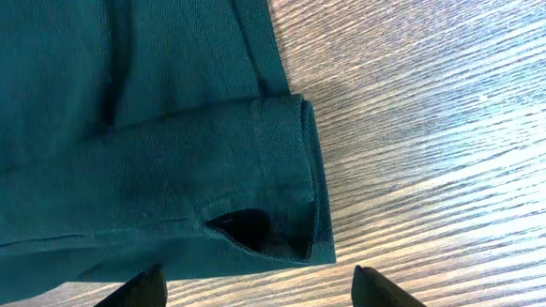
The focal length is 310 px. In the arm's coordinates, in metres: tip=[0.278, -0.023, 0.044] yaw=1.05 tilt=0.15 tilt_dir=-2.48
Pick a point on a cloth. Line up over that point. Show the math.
Cloth: pixel (144, 155)
Going straight down, the gripper lands at: (280, 207)
Error right in the image ~ -0.065 m
Error up in the image ~ 0.019 m
Image right, in the arm's axes = (cos(yaw), sin(yaw)) = (cos(1.05), sin(1.05)) = (0.498, 0.867)
Image up, in the arm's axes = (-sin(yaw), cos(yaw)) = (-0.867, 0.498)
Move = error right * image right + error up * image up = -0.065 * (0.498, 0.867) + 0.019 * (-0.867, 0.498) = (-0.049, -0.047) m
Target = tip + move = (0.278, -0.023) + (-0.049, -0.047) = (0.229, -0.070) m
Distance to move = sqrt((-0.049)**2 + (-0.047)**2) = 0.068 m
Lined up already (within 0.02 m)? 0.068 >= 0.02, so no
